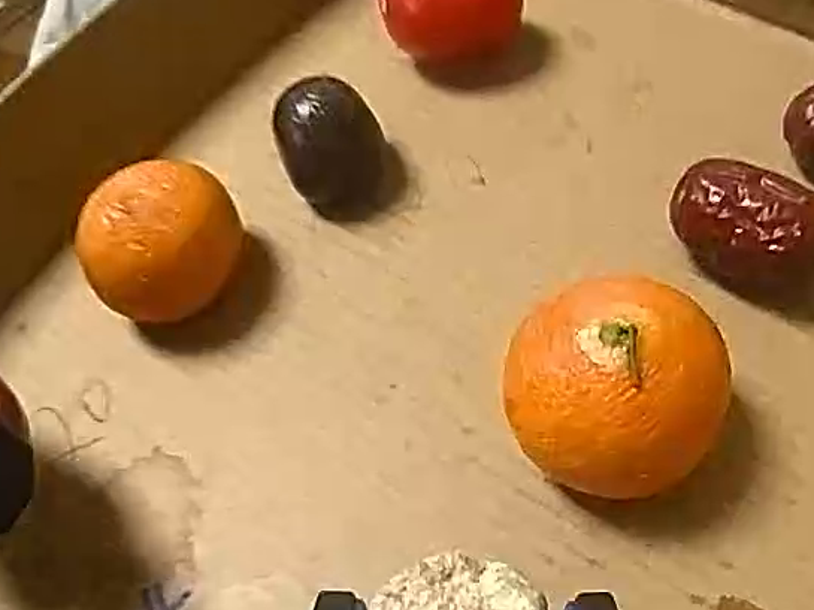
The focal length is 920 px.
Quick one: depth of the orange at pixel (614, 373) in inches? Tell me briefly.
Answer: Estimated at 5.0 in.
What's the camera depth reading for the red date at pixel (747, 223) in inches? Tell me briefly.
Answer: Somewhere near 6.0 in.
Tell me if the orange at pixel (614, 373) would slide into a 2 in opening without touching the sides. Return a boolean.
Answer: True
